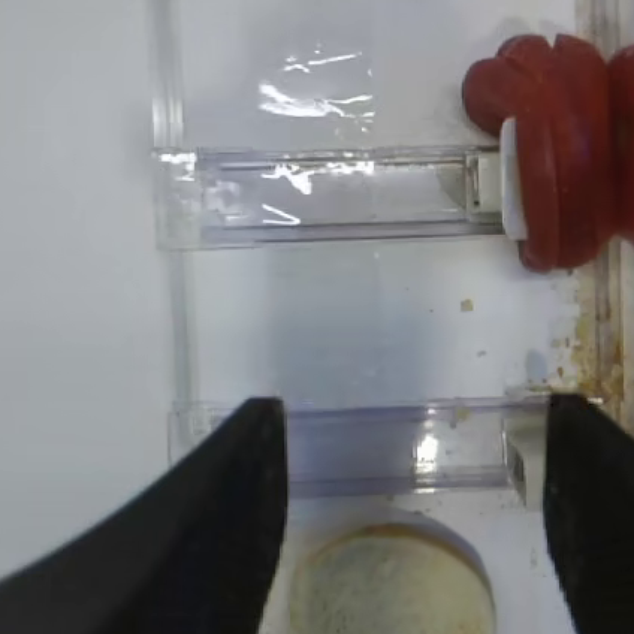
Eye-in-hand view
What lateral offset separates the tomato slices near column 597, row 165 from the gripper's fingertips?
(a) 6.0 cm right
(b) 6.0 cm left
a
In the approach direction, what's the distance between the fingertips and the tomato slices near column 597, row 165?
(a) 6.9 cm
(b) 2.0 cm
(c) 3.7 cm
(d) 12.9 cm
d
